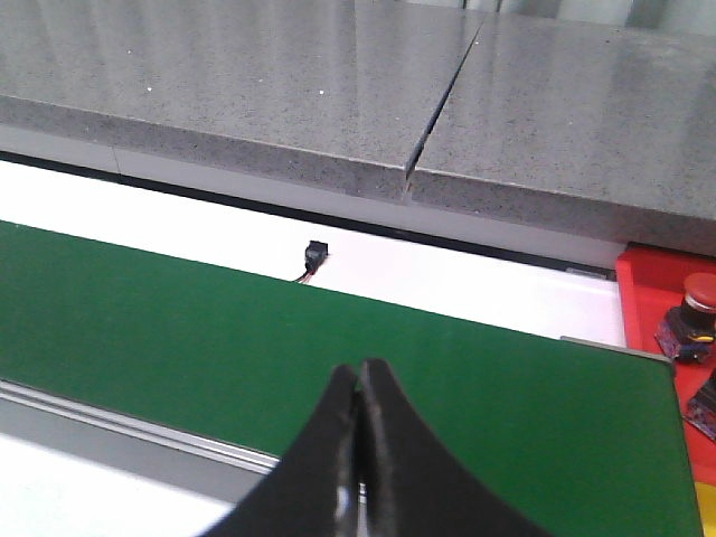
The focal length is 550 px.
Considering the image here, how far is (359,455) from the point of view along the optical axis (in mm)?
87

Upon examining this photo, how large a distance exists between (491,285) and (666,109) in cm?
34.1

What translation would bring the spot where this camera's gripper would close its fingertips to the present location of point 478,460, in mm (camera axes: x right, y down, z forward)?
(70, 89, 210)

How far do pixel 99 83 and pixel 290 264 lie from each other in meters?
0.35

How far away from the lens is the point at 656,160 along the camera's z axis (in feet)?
1.86

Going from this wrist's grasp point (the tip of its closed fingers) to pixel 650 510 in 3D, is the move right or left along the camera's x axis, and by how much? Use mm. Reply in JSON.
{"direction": "right", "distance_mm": 159}

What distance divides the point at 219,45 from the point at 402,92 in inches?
11.92

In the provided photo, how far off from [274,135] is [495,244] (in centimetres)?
26.2

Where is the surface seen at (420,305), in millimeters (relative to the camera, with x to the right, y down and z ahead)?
(63, 48, 527)

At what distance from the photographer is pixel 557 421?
1.143 ft

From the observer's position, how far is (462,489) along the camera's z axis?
6.9cm

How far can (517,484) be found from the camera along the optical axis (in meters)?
0.32

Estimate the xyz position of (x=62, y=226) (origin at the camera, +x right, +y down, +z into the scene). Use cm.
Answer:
(-32.3, -3.2, 61.5)

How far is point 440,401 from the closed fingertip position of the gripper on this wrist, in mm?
255

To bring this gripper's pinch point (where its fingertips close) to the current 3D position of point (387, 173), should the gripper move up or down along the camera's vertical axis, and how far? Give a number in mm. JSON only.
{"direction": "up", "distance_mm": 114}

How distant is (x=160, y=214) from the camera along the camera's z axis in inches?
25.13

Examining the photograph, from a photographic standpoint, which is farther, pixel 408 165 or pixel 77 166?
pixel 77 166

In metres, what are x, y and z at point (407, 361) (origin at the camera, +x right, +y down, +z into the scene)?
(0.037, 0.074, 0.383)

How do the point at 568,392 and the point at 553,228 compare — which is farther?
the point at 553,228

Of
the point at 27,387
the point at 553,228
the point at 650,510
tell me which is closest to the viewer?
the point at 650,510

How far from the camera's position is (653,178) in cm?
53.6

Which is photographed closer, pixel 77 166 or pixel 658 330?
pixel 658 330

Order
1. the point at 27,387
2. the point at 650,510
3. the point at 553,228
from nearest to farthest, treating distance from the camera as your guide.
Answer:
1. the point at 650,510
2. the point at 27,387
3. the point at 553,228

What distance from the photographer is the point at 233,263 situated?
57.0cm

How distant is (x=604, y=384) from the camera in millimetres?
372

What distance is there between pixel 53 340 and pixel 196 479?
0.467ft
